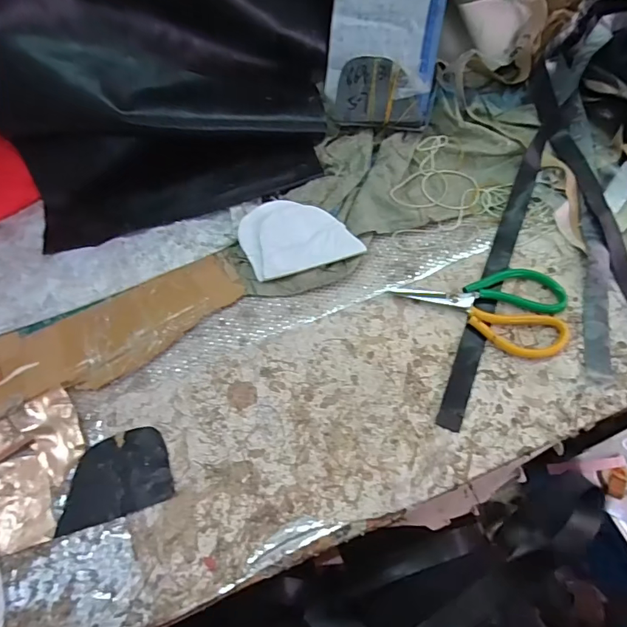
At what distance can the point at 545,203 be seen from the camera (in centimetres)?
56.1

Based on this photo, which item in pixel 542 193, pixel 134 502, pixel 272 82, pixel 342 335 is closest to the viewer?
pixel 134 502

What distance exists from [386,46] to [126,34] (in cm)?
33.7

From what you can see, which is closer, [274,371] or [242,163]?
[274,371]

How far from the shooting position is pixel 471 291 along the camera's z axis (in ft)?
1.690

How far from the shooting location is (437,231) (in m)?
0.568

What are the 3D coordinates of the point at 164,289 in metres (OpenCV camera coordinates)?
(-0.178, -0.029, 0.541)

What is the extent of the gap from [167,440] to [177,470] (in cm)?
3.3

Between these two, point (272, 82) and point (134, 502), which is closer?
point (134, 502)

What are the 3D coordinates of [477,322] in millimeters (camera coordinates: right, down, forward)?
(181, 10, 496)

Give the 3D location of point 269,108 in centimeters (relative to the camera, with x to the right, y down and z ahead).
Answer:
(-5.9, -27.3, 60.2)

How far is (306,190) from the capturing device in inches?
22.61

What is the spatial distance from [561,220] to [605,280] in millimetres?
90

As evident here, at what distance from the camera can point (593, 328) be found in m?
0.489

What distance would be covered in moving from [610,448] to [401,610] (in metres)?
0.576

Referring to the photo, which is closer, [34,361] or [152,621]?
[152,621]

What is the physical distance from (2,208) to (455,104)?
61.9 centimetres

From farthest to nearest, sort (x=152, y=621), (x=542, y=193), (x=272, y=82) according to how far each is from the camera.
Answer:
(x=272, y=82), (x=542, y=193), (x=152, y=621)

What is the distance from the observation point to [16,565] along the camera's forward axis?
0.418m

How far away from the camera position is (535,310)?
0.510m

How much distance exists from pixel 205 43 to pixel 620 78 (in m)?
0.541

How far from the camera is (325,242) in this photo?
54.7 cm

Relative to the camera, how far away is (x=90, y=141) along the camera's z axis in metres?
0.563
